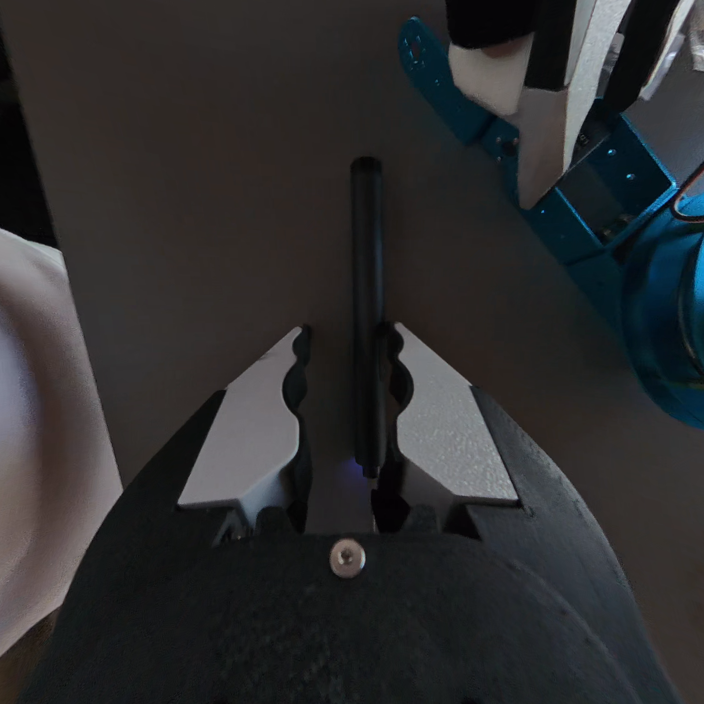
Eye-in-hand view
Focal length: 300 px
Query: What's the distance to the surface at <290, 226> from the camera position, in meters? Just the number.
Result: 0.158
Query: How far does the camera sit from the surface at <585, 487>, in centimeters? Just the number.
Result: 17.1
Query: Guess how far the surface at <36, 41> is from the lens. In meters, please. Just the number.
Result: 0.146
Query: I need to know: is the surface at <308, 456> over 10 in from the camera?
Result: nope
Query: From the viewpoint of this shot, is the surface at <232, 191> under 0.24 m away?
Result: yep
